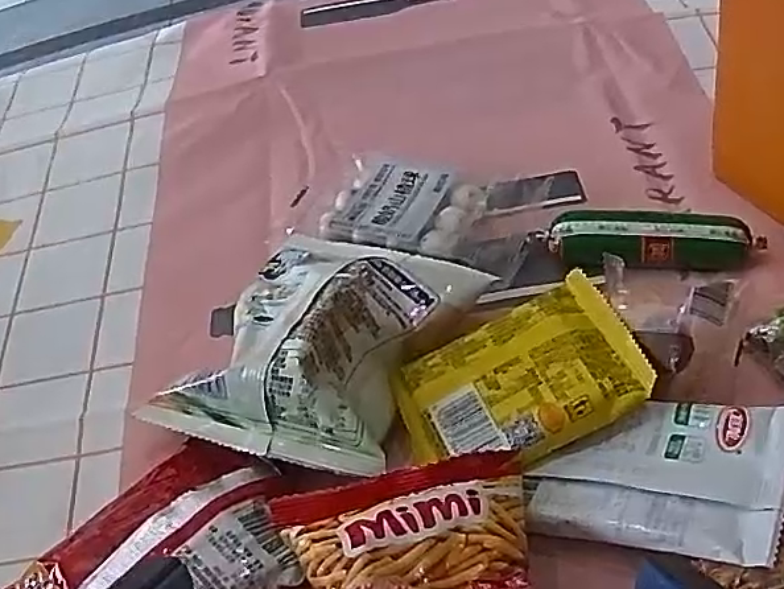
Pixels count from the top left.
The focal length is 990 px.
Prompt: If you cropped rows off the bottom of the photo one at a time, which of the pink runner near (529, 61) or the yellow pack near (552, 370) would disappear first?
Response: the yellow pack

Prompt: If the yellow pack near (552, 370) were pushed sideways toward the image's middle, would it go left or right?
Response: left

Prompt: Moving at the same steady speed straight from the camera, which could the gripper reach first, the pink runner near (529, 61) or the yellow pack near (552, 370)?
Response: the yellow pack

